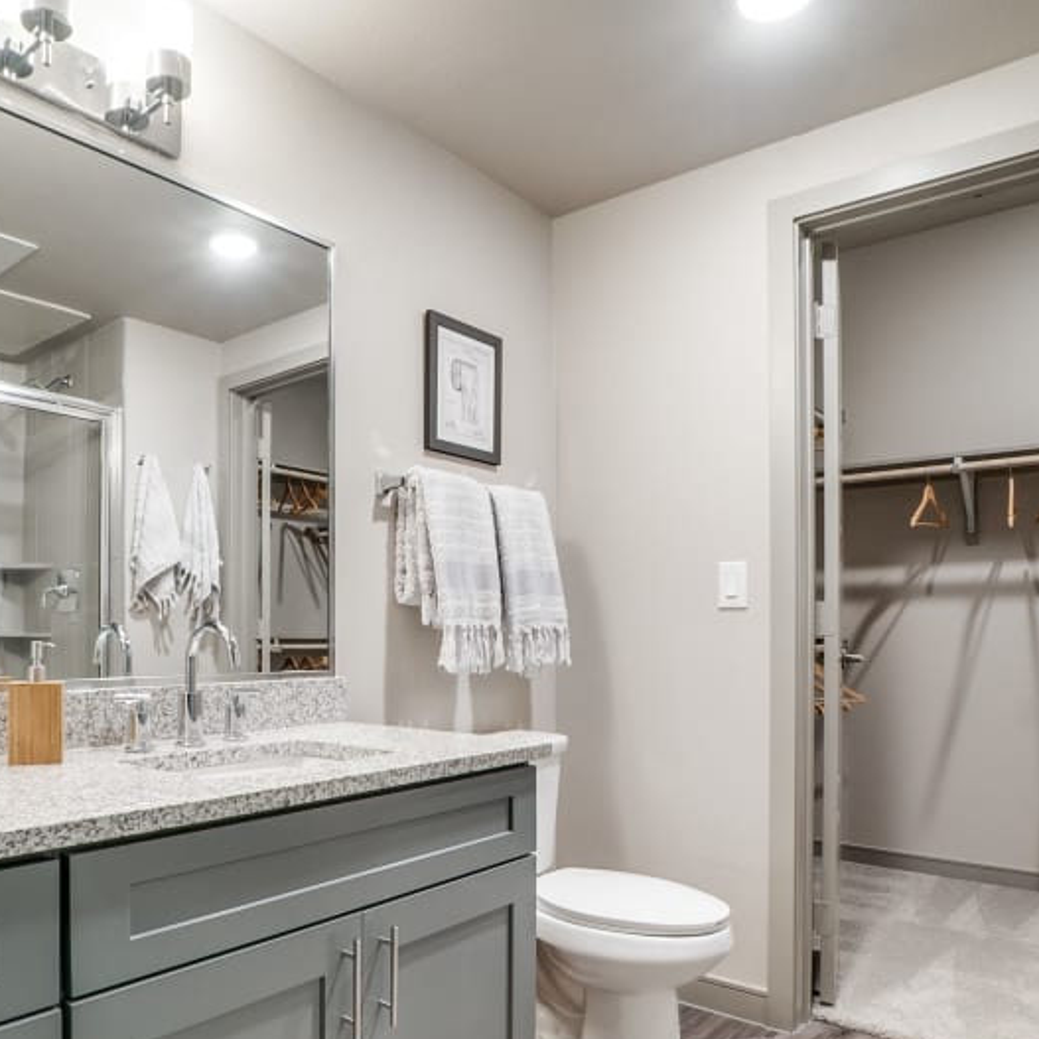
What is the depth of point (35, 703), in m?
1.521
